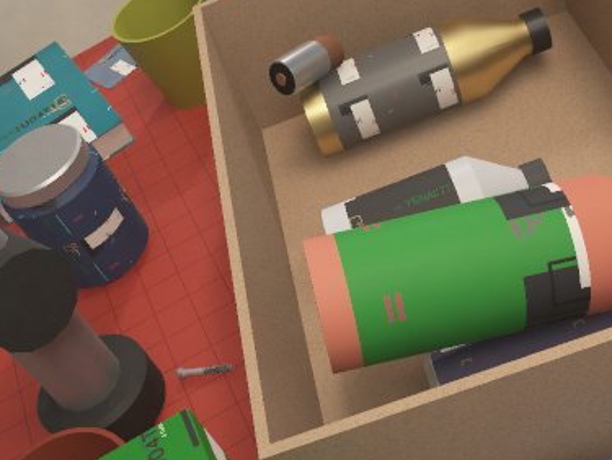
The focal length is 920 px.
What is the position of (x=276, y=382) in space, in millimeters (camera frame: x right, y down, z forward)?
(-14, 74, 444)

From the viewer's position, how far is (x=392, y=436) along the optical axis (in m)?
0.387

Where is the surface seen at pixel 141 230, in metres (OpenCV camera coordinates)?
(-0.121, 0.001, 0.678)

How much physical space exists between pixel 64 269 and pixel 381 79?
26.1 cm

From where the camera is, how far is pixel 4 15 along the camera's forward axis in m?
0.970

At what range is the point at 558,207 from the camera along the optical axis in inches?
16.48

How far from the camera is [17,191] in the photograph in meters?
0.610

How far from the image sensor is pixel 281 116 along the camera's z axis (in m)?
0.728

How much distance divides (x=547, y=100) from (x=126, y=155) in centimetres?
34.6

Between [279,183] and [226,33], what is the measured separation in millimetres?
114

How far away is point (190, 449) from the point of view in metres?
0.342

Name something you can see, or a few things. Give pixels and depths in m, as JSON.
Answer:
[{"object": "book", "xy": [28, 108], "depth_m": 0.840}, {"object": "jar", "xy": [70, 203], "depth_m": 0.619}, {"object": "bottle", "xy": [418, 77], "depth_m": 0.633}]

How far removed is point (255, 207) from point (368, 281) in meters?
0.173

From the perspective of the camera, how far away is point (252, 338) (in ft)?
1.412

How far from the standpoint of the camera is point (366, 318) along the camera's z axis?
1.347ft
